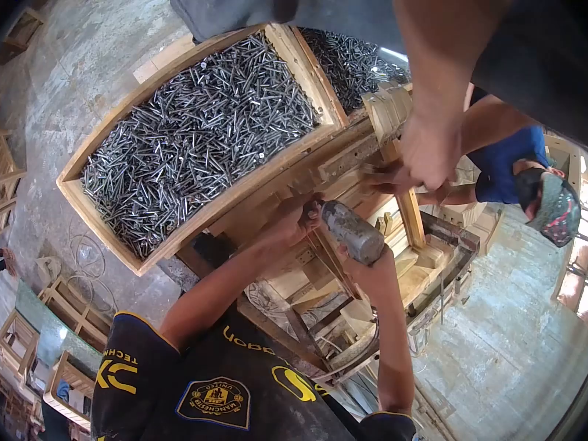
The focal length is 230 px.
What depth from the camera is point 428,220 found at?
1041 mm

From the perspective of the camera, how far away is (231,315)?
0.375 m

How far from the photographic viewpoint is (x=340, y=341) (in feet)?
7.005

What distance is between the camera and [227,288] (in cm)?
31.7

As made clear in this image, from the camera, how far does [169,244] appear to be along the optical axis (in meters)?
0.267

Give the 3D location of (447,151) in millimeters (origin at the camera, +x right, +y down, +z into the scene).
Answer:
(165, -76, 195)

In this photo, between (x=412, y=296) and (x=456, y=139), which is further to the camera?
(x=412, y=296)

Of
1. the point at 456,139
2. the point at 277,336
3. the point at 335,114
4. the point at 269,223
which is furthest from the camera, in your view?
the point at 277,336

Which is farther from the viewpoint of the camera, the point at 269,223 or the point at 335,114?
the point at 269,223

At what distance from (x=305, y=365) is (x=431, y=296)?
590 mm

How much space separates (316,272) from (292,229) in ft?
1.932

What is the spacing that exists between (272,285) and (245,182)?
772 mm

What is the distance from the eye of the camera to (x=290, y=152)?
0.936 ft

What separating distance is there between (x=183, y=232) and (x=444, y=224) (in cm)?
111.9

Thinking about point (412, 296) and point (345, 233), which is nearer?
point (345, 233)

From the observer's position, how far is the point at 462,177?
2268 mm

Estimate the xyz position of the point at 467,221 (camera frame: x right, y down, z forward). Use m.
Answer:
(1.920, -0.019, 1.954)

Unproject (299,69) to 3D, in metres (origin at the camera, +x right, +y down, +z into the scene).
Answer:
(0.009, -0.203, 0.256)

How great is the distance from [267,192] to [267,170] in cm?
4.7

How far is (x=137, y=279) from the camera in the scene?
1.254m

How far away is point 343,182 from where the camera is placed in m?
0.527

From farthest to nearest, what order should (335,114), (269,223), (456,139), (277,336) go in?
(277,336) > (269,223) > (335,114) > (456,139)

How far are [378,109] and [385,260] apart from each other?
0.219 m
